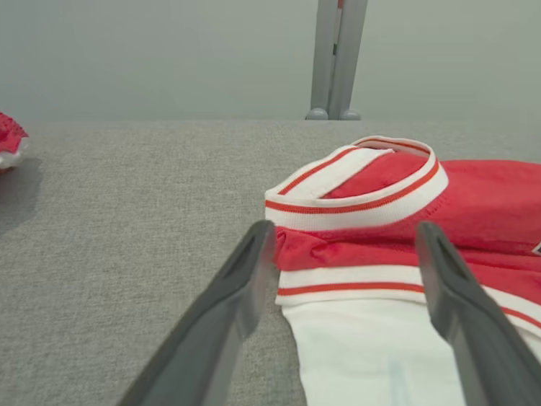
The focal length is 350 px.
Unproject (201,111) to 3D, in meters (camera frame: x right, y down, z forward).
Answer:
(-0.112, -0.153, 0.622)

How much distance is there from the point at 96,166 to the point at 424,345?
0.802ft

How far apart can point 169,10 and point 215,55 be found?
83 millimetres

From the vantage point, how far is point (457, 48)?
1.942 ft

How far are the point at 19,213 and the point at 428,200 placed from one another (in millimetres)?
236

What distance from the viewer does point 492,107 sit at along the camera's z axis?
0.68 metres

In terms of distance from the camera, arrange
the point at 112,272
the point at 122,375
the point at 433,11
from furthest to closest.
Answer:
the point at 433,11 > the point at 112,272 > the point at 122,375

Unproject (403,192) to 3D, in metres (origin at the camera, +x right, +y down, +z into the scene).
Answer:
(0.067, -0.006, 0.167)

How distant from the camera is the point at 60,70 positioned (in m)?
0.56

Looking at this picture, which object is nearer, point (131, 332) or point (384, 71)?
point (131, 332)

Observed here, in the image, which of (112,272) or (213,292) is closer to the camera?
(213,292)

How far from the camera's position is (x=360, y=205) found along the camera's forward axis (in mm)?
169

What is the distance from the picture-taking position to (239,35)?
55.3 centimetres

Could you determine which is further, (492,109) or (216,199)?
(492,109)

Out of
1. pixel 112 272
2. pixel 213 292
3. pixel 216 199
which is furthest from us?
pixel 216 199

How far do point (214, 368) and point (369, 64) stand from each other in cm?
62.6

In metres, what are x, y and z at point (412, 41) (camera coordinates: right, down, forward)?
(0.245, -0.281, 0.579)

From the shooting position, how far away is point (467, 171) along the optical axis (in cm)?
19.3

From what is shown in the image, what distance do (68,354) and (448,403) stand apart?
0.17m

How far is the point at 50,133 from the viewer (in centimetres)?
31.9

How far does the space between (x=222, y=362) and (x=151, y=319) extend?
0.376ft

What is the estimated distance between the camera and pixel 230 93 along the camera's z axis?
60.8cm

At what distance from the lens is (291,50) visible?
1.883ft
